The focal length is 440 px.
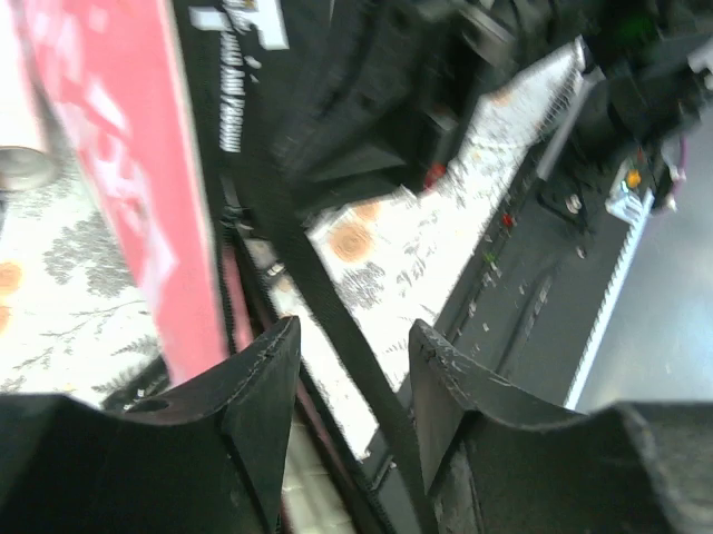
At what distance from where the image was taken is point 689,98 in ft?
1.158

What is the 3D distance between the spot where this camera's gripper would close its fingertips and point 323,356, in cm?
25.3

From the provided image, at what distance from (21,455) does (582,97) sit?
613mm

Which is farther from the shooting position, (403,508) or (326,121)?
(403,508)

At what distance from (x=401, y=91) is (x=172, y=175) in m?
0.127

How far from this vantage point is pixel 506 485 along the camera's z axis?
0.056 meters

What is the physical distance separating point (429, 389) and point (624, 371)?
41.0cm

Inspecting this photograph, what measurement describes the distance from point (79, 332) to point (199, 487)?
1.255 ft

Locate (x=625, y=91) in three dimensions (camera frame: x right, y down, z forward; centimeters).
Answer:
(24.2, -16.3, 39.0)

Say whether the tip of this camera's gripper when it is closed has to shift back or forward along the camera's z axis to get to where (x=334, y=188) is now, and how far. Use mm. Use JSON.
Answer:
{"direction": "forward", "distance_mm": 60}

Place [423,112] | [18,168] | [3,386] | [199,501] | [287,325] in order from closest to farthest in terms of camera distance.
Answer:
[199,501], [287,325], [423,112], [3,386], [18,168]

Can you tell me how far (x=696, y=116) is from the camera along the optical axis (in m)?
0.368

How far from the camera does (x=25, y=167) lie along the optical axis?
0.384m

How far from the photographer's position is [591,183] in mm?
475

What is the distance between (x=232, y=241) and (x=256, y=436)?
123 millimetres

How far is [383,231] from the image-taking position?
1.435ft

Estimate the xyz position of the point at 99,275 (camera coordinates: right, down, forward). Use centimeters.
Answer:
(-23.4, 0.4, 38.9)

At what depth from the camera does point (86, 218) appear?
403 mm

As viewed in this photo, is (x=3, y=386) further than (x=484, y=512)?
Yes

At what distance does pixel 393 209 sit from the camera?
44.6 cm

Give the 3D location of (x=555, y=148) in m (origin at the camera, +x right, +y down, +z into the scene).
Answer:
(0.225, -0.140, 0.493)

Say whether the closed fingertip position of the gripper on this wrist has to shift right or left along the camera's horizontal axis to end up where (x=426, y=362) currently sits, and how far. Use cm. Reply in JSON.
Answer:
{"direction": "right", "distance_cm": 1.9}

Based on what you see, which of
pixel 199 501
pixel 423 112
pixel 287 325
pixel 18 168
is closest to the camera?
pixel 199 501

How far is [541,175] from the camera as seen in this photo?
0.481 metres

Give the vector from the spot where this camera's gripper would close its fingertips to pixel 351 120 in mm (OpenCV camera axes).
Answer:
(-1, -80, 27)

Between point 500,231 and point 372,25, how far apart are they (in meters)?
0.330

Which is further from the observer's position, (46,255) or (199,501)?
(46,255)
